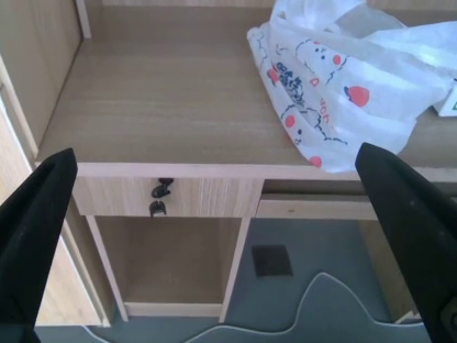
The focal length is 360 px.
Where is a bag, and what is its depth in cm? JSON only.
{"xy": [358, 72], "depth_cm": 39.4}
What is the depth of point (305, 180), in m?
0.54
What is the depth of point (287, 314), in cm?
101.6
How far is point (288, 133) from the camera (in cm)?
48.9
